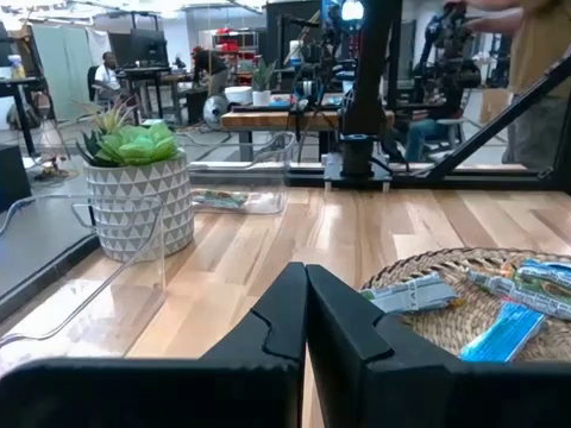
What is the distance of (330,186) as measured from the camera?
75.2 cm

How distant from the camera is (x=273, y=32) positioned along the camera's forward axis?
349.3cm

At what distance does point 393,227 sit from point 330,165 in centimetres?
28.0

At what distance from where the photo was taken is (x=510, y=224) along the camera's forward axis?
0.579 meters

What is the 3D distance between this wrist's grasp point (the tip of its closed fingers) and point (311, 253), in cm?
40.1

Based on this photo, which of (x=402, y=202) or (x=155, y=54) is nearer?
(x=402, y=202)

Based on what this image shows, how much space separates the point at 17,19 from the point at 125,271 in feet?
17.574

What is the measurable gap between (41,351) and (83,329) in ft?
0.130

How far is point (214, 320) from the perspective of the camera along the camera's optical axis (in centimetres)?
38.3

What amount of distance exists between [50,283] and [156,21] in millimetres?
5253

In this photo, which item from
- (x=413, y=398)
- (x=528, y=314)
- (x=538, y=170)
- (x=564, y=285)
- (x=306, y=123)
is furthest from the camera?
(x=306, y=123)

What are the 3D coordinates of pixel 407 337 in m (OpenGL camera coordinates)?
(0.021, -0.021, -0.065)

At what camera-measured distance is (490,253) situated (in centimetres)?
48.0

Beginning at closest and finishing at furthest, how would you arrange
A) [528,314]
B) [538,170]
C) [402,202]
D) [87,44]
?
[528,314] < [402,202] < [538,170] < [87,44]

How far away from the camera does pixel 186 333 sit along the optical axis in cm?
36.4

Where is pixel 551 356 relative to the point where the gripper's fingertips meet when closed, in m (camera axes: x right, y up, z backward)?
(0.211, -0.097, -0.209)

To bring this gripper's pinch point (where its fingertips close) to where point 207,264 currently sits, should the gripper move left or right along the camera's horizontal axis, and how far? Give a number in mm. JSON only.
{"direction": "left", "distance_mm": 107}

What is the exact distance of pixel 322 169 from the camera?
0.825 m

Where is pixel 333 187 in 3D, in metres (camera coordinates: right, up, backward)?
(0.093, 0.052, -0.758)

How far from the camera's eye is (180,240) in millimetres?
523

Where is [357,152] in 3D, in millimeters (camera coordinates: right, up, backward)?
(136, 116, -739)

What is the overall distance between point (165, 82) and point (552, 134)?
5.054 metres

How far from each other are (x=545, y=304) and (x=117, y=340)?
0.400 meters

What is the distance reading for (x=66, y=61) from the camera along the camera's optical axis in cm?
458.3

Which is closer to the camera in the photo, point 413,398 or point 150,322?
point 413,398

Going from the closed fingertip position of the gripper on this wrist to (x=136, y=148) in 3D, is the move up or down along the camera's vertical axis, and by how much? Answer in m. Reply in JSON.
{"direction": "up", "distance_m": 0.099}
